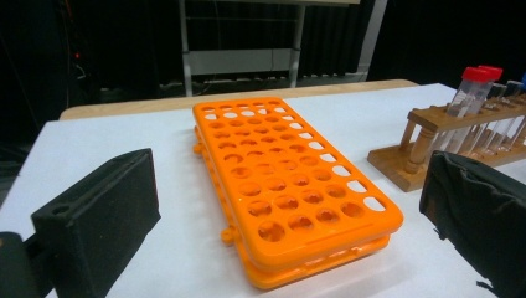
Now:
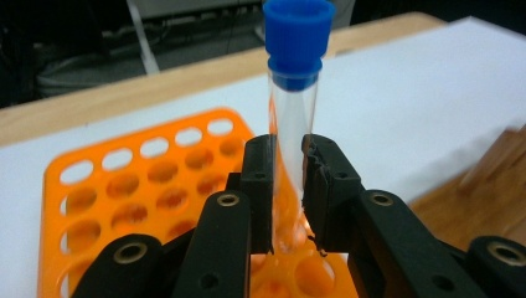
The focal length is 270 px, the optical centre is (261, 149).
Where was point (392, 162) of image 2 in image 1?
[369, 142]
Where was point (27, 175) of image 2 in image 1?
[169, 131]
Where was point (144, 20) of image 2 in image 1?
[193, 76]
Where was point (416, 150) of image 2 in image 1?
[384, 139]
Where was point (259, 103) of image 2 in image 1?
hidden
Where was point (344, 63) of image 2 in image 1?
[346, 98]
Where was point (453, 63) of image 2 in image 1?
[419, 103]
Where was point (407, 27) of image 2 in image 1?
[394, 84]
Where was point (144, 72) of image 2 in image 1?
hidden
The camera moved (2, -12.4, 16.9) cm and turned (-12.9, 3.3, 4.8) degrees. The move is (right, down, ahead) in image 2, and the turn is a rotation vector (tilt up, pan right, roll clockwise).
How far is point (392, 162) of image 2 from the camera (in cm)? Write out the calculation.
Same point in image 1: (369, 142)
Lens distortion: small
Without the rotation = (369, 142) rotated by (12.9, -3.3, -4.8) degrees = (351, 72)
Disparity in y = 72 - 162 = -90 px
Pixels from centre = 72 - 149 = -77 px
Depth = (focal length * move down - pixels from centre * move ahead) / disparity = (270 * (-12.4) - (-77) * 16.9) / (-90) = (-3348 - (-1301.3)) / (-90) = -2046.7 / (-90) = 22.7 cm
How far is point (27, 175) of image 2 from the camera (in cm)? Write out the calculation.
Same point in image 1: (169, 131)
Lens distortion: small
Without the rotation = (169, 131) rotated by (12.9, -3.3, -4.8) degrees = (143, 76)
Disparity in x = 143 - 27 = 116 px
Pixels from centre = 143 - 261 = -118 px
Depth = (focal length * move right - pixels from centre * move ahead) / disparity = (270 * 2 - (-118) * 16.9) / 116 = (540 - (-1994.2)) / 116 = 2534.2 / 116 = 21.8 cm
